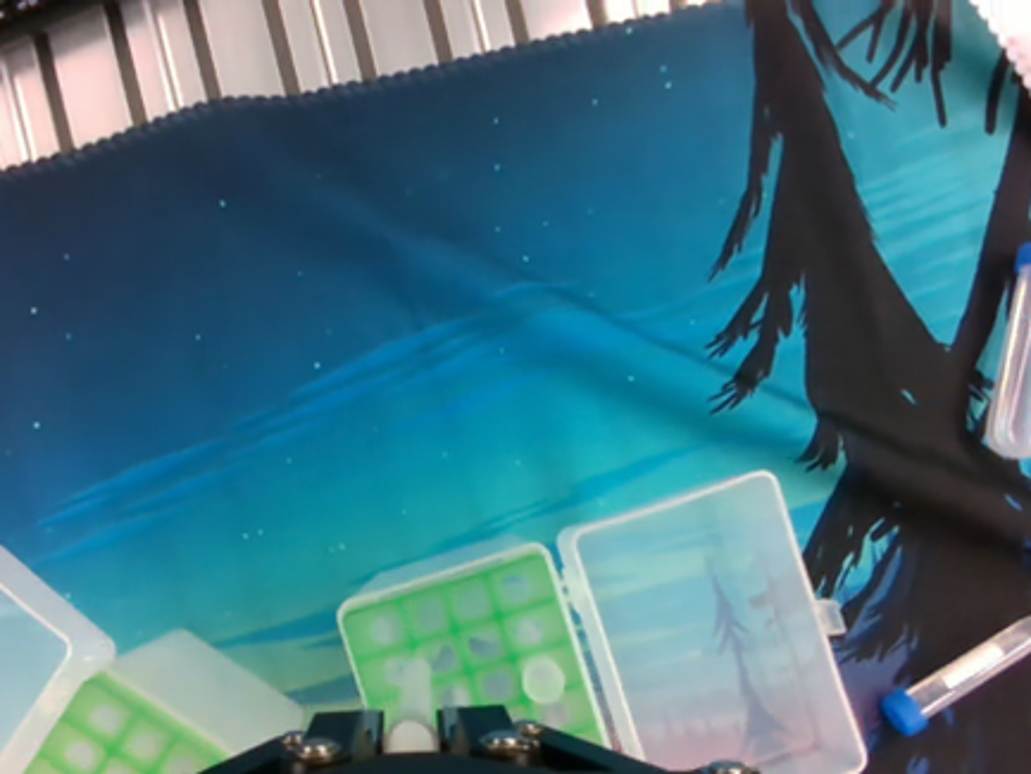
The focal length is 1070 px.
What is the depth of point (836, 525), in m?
0.543
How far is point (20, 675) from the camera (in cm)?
55.2
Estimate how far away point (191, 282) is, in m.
0.555
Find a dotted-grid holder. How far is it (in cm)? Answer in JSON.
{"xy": [477, 618], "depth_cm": 41.7}
